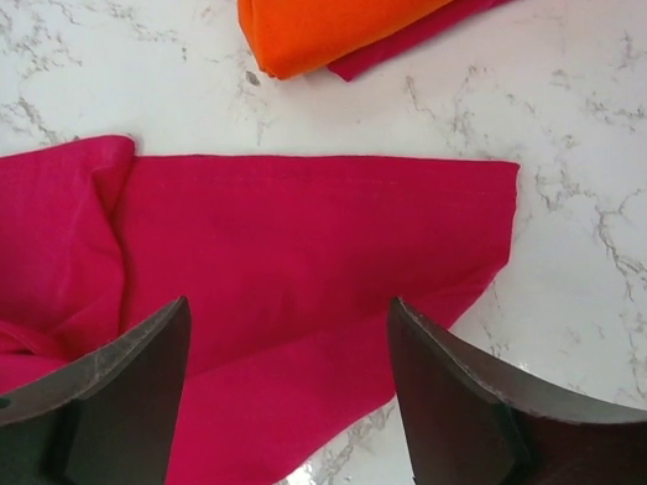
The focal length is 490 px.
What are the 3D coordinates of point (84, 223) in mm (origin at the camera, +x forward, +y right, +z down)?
(279, -142, -11)

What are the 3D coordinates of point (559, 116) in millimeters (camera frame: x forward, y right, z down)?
(231, 110, -59)

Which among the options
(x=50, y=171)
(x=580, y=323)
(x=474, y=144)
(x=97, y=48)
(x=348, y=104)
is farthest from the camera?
(x=97, y=48)

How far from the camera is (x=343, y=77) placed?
257 millimetres

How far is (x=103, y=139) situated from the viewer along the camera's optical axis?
0.292 meters

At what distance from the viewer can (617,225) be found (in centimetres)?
21.5

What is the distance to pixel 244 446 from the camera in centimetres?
22.4

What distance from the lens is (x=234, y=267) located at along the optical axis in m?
0.258

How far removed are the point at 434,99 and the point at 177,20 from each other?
179 mm

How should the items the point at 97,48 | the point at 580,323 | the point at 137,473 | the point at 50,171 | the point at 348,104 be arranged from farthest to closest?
the point at 97,48
the point at 50,171
the point at 348,104
the point at 580,323
the point at 137,473

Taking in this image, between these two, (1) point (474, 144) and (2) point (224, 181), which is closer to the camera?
(1) point (474, 144)

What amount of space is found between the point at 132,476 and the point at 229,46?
0.857 ft

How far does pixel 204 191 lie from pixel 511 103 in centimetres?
16.6

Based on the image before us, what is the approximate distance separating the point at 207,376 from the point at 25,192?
18.6cm

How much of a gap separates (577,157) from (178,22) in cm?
24.9

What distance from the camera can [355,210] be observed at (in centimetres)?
24.7

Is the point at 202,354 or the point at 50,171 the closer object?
the point at 202,354

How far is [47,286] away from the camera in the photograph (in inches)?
11.16

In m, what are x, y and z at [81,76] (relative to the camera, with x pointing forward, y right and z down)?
(0.324, -0.168, -0.116)

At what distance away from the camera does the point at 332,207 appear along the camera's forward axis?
25.1 centimetres

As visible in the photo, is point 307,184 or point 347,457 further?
point 307,184

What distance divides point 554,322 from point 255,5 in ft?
0.674

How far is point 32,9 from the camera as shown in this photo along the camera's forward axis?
1.160 ft
